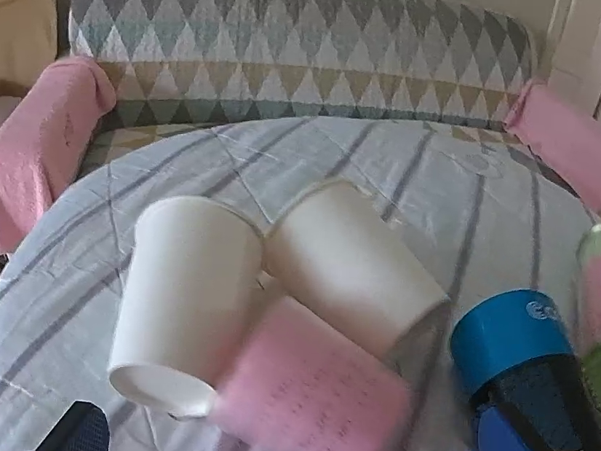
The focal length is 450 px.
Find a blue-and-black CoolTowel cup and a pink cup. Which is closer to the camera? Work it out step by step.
Blue-and-black CoolTowel cup: pixel (512, 350), depth ≈ 18.0 cm
Pink cup: pixel (302, 393), depth ≈ 15.8 cm
Compare the depths: 15.8 < 18.0
Answer: pink cup
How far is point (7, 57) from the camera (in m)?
1.03
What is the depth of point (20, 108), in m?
0.77
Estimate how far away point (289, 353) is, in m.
0.16
